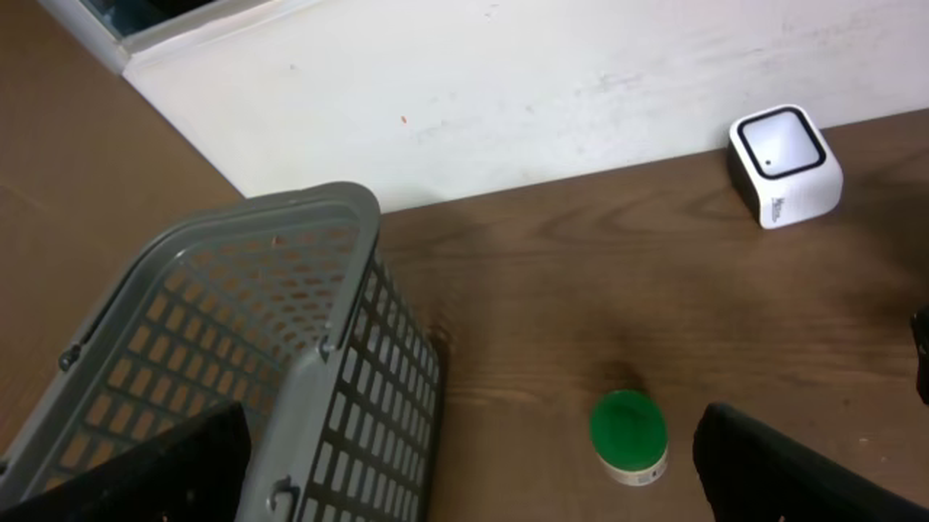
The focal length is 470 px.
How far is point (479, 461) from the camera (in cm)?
51.9
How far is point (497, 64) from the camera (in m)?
0.596
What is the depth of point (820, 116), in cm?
60.9
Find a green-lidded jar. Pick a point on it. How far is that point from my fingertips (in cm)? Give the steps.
Where the fingertips would meet: pixel (464, 428), depth ~ 9.5 cm
Green-lidded jar: pixel (627, 421), depth ~ 41.4 cm
Forward = object depth - fingertip depth = 41.4 - 9.5 = 31.9 cm
Right of the fingertips ~ 14.1 cm
Down from the fingertips ~ 10.7 cm
Distance = sqrt(forward**2 + right**2 + down**2) = sqrt(31.9**2 + 14.1**2 + 10.7**2) = 36.5 cm
